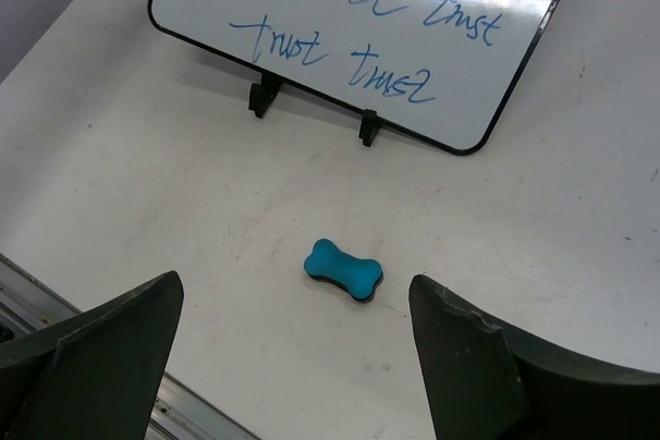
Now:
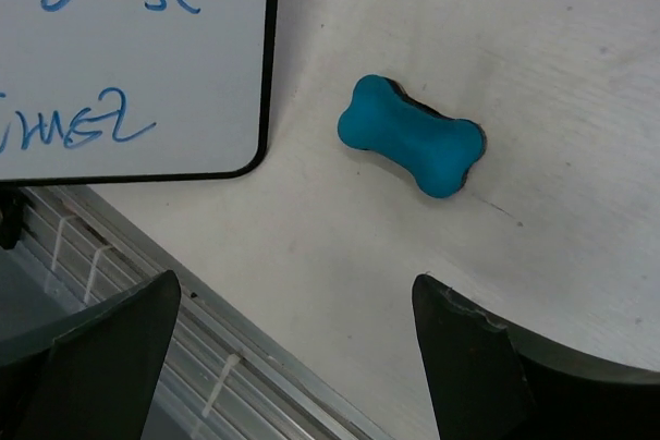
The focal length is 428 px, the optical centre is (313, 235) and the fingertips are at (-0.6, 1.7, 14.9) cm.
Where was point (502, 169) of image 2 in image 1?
[392, 288]
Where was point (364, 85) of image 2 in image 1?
[320, 243]
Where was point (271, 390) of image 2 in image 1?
out of view
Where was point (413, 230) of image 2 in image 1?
[346, 326]
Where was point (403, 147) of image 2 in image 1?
[341, 272]
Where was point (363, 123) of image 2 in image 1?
[319, 262]
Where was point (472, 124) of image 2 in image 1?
[375, 262]
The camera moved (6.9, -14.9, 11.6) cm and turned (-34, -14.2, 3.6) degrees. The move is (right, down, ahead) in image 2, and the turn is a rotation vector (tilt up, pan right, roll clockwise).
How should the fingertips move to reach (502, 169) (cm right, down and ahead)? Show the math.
Same point in image 1: (392, 288)
Lens distortion: small
Without the rotation = (392, 288) rotated by (34, 14.2, -3.6) degrees = (525, -2)
Disparity in y = -2 − 169 = -171 px
Pixels from centre = -2 − 235 = -237 px
Depth = (focal length × move down − pixels from centre × move ahead) ÷ disparity = (428 × (-14.9) − (-237) × 11.6) ÷ (-171) = (-6377.2 − (-2749.2)) ÷ (-171) = -3628 ÷ (-171) = 21.2 cm
Right of the camera = (x − centre x) × depth ÷ focal length = (502 − 313) × 21.2 ÷ 428 = 9.4 cm
Down from the camera = (y − centre y) × depth ÷ focal length = (169 − 235) × 21.2 ÷ 428 = -3.3 cm
Offset = (right, down, depth) − fingertips = (9.4, -3.3, 21.2) − (-0.6, 1.7, 14.9) = (10.0, -5.0, 6.3) cm
Would closing now pinch that exact spot? no
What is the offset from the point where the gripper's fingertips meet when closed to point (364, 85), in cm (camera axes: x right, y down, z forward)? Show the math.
Same point in image 1: (320, 243)
Lens distortion: small
Without the rotation = (320, 243) rotated by (34, 14.2, -3.6) degrees = (436, -54)
Disparity in y = -54 − 85 = -139 px
Pixels from centre = -54 − 235 = -289 px
Depth = (focal length × move down − pixels from centre × move ahead) ÷ disparity = (428 × (-14.9) − (-289) × 11.6) ÷ (-139) = (-6377.2 − (-3352.4)) ÷ (-139) = -3024.8 ÷ (-139) = 21.8 cm
Right of the camera = (x − centre x) × depth ÷ focal length = (364 − 313) × 21.8 ÷ 428 = 2.6 cm
Down from the camera = (y − centre y) × depth ÷ focal length = (85 − 235) × 21.8 ÷ 428 = -7.6 cm
Offset = (right, down, depth) − fingertips = (2.6, -7.6, 21.8) − (-0.6, 1.7, 14.9) = (3.2, -9.3, 6.9) cm
Would closing now pinch that exact spot? no
